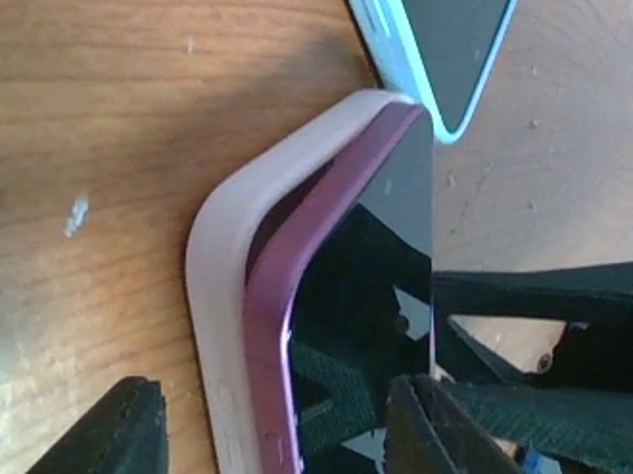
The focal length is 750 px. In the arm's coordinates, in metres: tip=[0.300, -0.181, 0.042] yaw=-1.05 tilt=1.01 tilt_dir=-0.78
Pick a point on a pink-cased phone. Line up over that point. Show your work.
Pink-cased phone: at (227, 231)
Spot straight below the gripper: (86, 353)
Gap right in the picture ~ 0.020 m
Gap up in the picture ~ 0.016 m
Picture right, in the arm's axes = (cos(yaw), sin(yaw)) = (cos(-1.05), sin(-1.05)) = (0.498, -0.867)
Picture up, in the arm's axes = (-sin(yaw), cos(yaw)) = (0.867, 0.498)
Move = gap right * picture right + gap up * picture up = 0.020 * (0.498, -0.867) + 0.016 * (0.867, 0.498) = (0.024, -0.009) m
New position = tip + move = (0.300, -0.181) + (0.024, -0.009) = (0.324, -0.190) m
Length of the move = sqrt(0.024**2 + (-0.009)**2) = 0.026 m
Lined up already (within 0.02 m)? 0.026 >= 0.02, so no
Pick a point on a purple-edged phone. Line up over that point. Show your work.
Purple-edged phone: at (338, 281)
Spot straight below the gripper: (86, 353)
Gap right in the picture ~ 0.033 m
Gap up in the picture ~ 0.006 m
Picture right, in the arm's axes = (cos(yaw), sin(yaw)) = (cos(-1.05), sin(-1.05)) = (0.498, -0.867)
Picture up, in the arm's axes = (-sin(yaw), cos(yaw)) = (0.867, 0.498)
Move = gap right * picture right + gap up * picture up = 0.033 * (0.498, -0.867) + 0.006 * (0.867, 0.498) = (0.022, -0.026) m
New position = tip + move = (0.300, -0.181) + (0.022, -0.026) = (0.322, -0.207) m
Length of the move = sqrt(0.022**2 + (-0.026)**2) = 0.034 m
Lined up already (within 0.02 m)? 0.034 >= 0.02, so no
